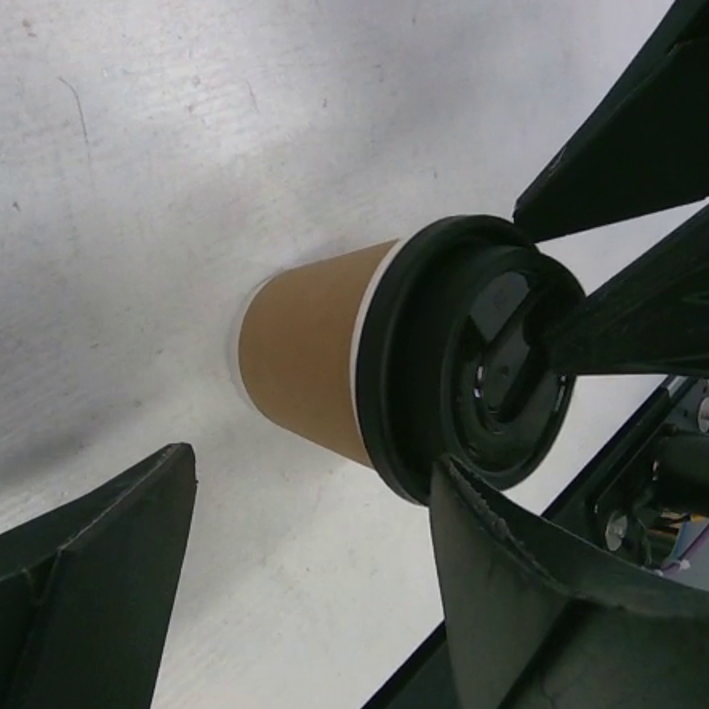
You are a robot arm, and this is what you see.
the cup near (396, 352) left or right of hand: Right.
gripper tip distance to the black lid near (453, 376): 4.5cm.
